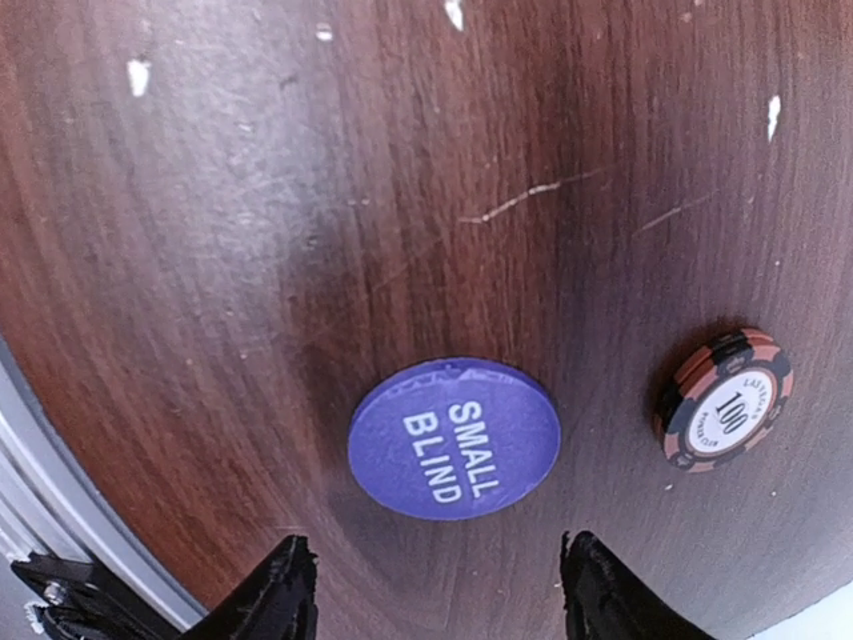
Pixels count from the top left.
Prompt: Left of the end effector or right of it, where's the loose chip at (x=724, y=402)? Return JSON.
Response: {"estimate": "right"}

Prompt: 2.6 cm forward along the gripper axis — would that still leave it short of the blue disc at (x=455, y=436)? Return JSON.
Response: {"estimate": false}

